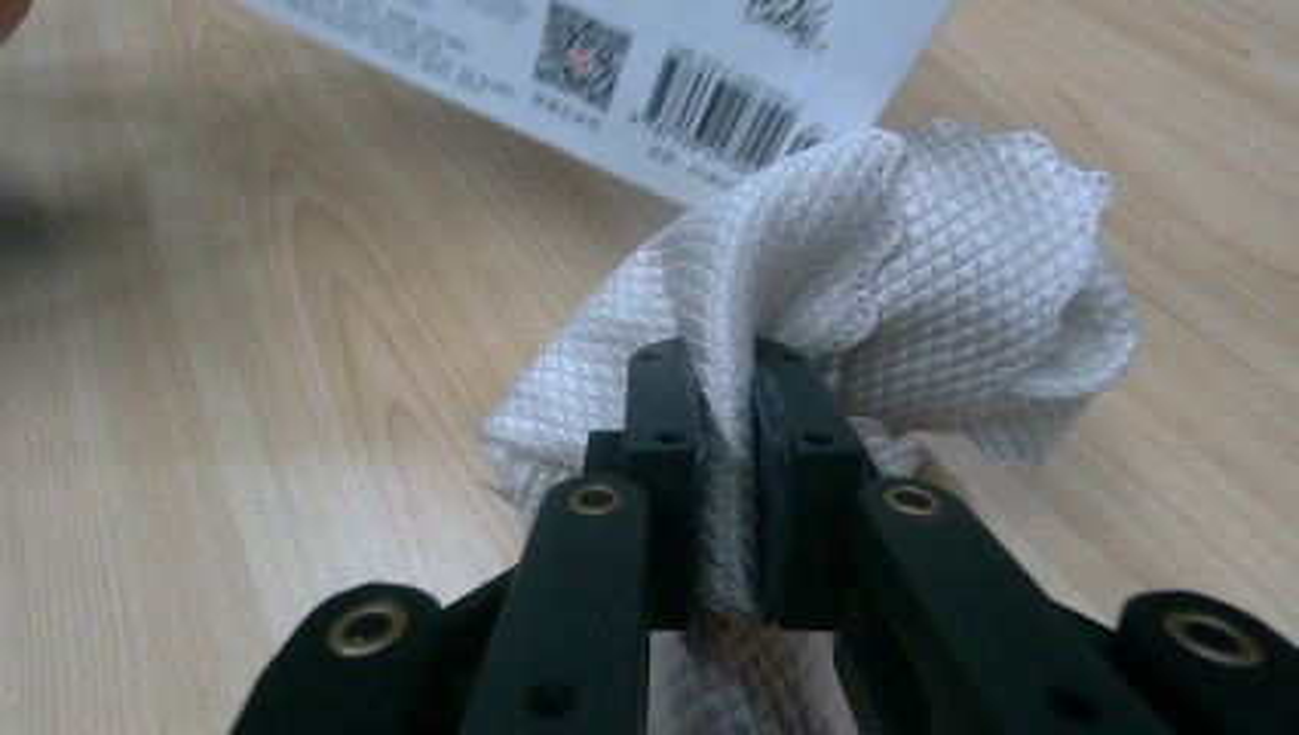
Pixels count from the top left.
Prompt: Tell me the distance from the camera to the white quilted cloth located at (899,252). Measure in inches.
Response: 4.0

Prompt: Tell me the distance from the camera to the barcode located at (715,111). Measure in inches.
Response: 5.7

Prompt: Set the gripper width for the barcode located at (715,111): how wide is it, in inches?
Response: 0.6

Prompt: Estimate the physical length of the barcode located at (715,111) from the picture. Measure in inches.
Response: 1.2

